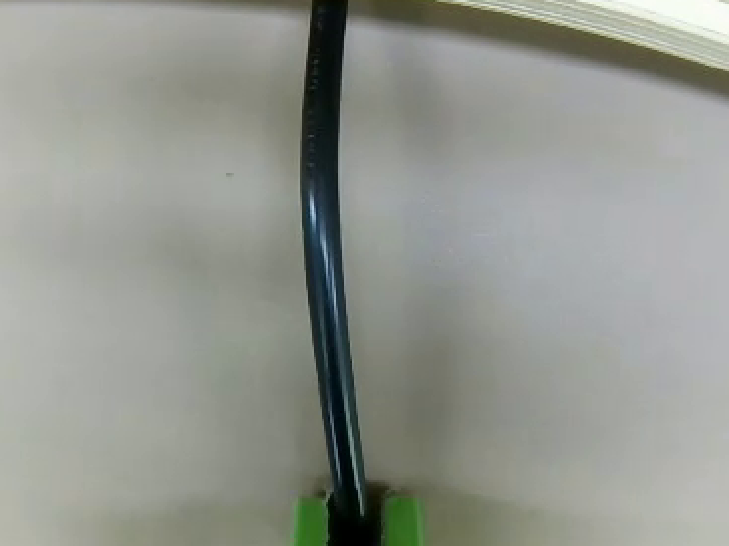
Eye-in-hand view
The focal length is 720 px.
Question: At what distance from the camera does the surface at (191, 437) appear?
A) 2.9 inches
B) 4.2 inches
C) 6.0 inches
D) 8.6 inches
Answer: C)

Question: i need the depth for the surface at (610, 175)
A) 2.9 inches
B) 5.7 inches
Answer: B)

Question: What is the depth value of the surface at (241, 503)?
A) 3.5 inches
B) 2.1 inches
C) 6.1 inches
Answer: C)

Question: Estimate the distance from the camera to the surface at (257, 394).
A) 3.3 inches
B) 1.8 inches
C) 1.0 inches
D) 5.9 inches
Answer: D)

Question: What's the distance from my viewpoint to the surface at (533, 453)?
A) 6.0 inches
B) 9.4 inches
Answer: A)

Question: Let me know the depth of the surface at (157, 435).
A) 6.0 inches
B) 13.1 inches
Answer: A)

